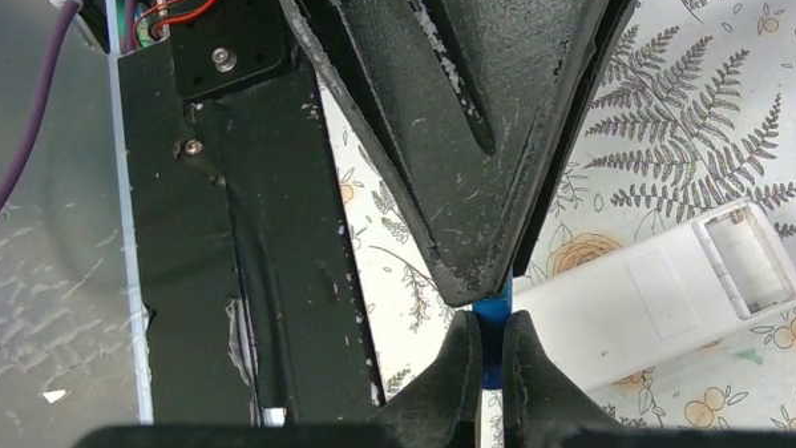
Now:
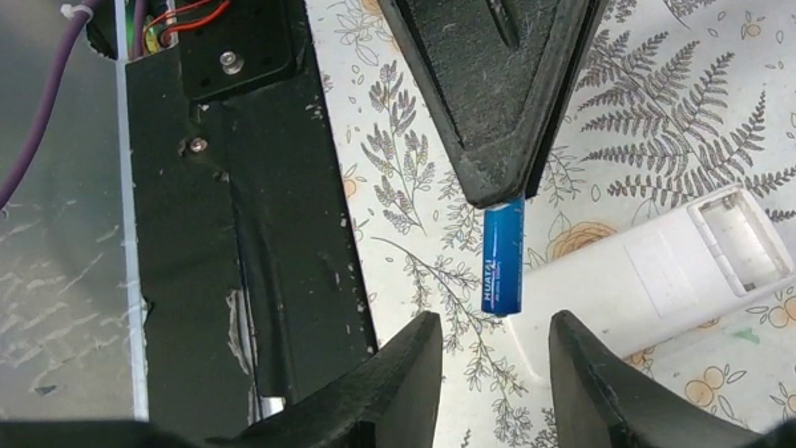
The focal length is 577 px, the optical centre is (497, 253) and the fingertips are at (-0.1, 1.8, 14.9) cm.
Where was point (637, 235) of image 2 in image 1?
[639, 252]
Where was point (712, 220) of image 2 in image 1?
[719, 234]
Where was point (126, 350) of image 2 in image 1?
[130, 357]
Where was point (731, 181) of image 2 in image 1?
[740, 193]
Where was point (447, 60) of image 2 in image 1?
[418, 160]
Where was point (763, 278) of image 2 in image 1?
[769, 298]
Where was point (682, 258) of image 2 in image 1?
[685, 277]
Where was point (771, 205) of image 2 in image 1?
[781, 218]
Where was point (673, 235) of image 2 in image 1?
[676, 253]
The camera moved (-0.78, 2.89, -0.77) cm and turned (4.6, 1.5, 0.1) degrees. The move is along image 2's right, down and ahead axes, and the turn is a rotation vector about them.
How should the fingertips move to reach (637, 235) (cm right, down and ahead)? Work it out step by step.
Match in image 1: (639, 252)
Lens distortion: small
Without the rotation = (639, 252) rotated by (-4.6, -1.5, -0.1) degrees = (624, 298)
Disparity in y = 298 - 235 = 63 px
Pixels from centre = 298 - 253 = 45 px
Depth = (focal length * move down - pixels from centre * move ahead) / disparity = (577 * 2.89 - 45 * (-0.77)) / 63 = (1667.53 - (-34.65)) / 63 = 1702.18 / 63 = 27.0 cm
Right of the camera = (x - centre x) * depth / focal length = (637 - 497) * 27.0 / 577 = 6.6 cm
Down from the camera = (y - centre y) * depth / focal length = (235 - 253) * 27.0 / 577 = -0.8 cm
Offset = (right, down, depth) - fingertips = (6.6, -0.8, 27.0) - (-0.1, 1.8, 14.9) = (6.7, -2.6, 12.1) cm
Would the fingertips close on that exact spot? no
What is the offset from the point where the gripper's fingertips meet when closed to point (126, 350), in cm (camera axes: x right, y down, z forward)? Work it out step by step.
Match in image 1: (130, 357)
Lens distortion: small
Without the rotation = (130, 357) rotated by (-4.6, -1.5, -0.1) degrees = (102, 409)
Disparity in y = 409 - 350 = 59 px
Pixels from centre = 409 - 253 = 156 px
Depth = (focal length * move down - pixels from centre * move ahead) / disparity = (577 * 2.89 - 156 * (-0.77)) / 59 = (1667.53 - (-120.12)) / 59 = 1787.65 / 59 = 30.3 cm
Right of the camera ≈ -19.7 cm
Down from the camera ≈ 5.1 cm
Offset = (right, down, depth) - fingertips = (-19.7, 5.1, 30.3) - (-0.1, 1.8, 14.9) = (-19.6, 3.3, 15.4) cm
Would the fingertips close on that exact spot? no
